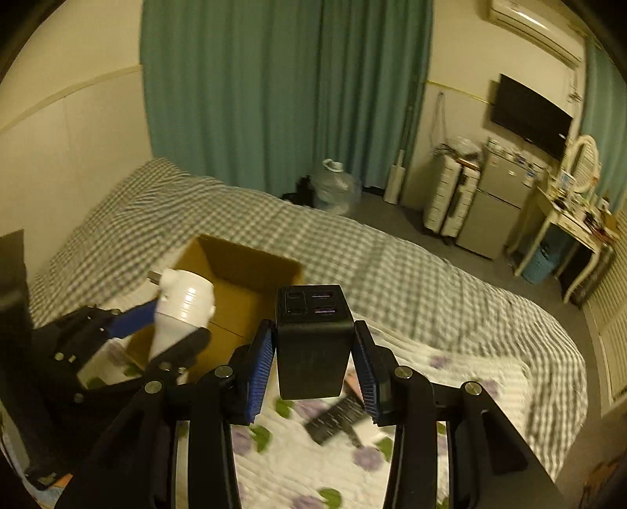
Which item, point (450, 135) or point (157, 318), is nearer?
point (157, 318)

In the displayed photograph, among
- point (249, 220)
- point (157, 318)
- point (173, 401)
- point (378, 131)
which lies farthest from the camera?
point (378, 131)

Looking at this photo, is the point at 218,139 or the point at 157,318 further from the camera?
the point at 218,139

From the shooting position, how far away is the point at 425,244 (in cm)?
170.3

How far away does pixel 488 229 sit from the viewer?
145.0 centimetres

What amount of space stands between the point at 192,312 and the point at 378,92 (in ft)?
6.90

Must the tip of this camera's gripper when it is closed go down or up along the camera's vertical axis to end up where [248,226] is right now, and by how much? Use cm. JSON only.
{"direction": "up", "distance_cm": 11.9}

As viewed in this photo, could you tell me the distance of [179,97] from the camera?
794 millimetres

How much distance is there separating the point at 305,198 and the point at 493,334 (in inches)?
70.65

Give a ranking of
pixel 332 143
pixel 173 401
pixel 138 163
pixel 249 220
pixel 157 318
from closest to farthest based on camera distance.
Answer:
pixel 173 401 < pixel 157 318 < pixel 249 220 < pixel 138 163 < pixel 332 143

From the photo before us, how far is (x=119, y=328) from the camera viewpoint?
0.13 m

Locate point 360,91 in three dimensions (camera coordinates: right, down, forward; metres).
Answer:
(0.398, -1.453, 1.641)

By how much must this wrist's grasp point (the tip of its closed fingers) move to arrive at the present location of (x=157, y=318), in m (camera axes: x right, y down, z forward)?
(-0.111, 0.003, 0.013)

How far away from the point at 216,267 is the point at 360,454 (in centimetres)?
37.6

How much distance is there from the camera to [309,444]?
26.3 centimetres

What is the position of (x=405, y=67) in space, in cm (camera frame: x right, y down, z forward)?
(73.9, -156.0, 135.2)

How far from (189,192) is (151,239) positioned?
0.22 m

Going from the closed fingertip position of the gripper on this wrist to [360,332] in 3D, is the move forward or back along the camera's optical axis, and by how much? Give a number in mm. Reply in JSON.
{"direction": "back", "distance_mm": 24}

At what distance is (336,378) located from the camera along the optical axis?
118mm

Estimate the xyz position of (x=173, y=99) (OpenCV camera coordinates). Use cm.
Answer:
(-63.5, -74.1, 76.9)

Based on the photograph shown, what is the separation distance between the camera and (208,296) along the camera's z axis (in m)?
0.17

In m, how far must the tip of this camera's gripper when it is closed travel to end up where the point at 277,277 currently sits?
0.23

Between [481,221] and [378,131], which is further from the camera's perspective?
[378,131]

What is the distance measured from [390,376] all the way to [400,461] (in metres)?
0.04

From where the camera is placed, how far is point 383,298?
0.40 metres

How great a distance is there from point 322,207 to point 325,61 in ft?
4.39

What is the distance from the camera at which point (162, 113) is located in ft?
2.50
